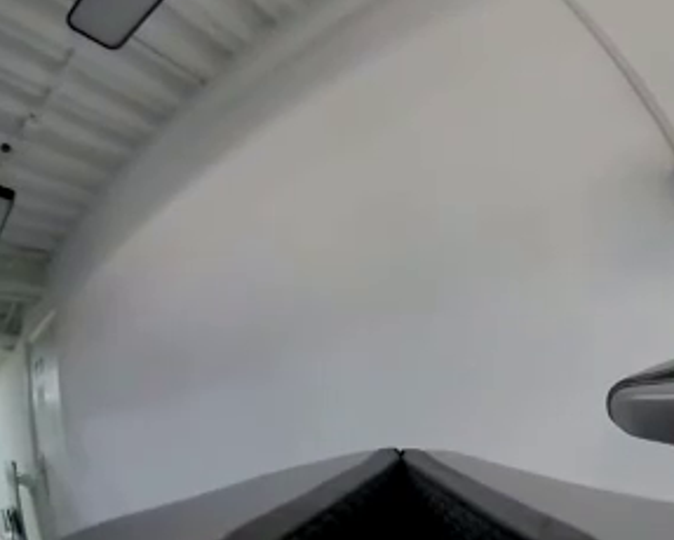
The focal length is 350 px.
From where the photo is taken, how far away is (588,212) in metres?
0.576

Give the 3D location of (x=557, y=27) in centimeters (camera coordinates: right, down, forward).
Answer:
(50.3, -59.7, 64.9)

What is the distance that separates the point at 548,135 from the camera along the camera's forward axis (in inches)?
25.19

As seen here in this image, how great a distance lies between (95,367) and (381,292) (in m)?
1.690

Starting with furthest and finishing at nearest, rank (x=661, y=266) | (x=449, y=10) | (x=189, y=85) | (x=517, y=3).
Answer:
(x=189, y=85) → (x=449, y=10) → (x=517, y=3) → (x=661, y=266)

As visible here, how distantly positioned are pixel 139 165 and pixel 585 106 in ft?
6.114

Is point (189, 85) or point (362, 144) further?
point (189, 85)

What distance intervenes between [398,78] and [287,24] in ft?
2.118

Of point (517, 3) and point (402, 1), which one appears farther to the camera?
point (402, 1)

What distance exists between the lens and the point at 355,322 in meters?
0.839

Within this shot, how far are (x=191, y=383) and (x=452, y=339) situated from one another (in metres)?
0.915

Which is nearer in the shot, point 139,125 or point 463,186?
point 463,186

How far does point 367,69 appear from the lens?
95.1 cm

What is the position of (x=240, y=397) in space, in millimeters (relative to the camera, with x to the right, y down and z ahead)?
(-294, 378, 1028)

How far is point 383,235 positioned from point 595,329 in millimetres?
503

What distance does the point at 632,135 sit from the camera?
21.08 inches

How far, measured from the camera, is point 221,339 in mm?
1107

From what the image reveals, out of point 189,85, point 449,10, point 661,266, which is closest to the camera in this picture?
point 661,266

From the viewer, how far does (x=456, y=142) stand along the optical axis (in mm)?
759

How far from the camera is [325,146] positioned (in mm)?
986

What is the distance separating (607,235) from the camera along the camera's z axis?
0.550 m

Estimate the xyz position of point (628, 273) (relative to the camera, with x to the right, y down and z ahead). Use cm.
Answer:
(53.2, 0.4, 51.8)

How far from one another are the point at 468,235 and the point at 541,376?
1.071ft
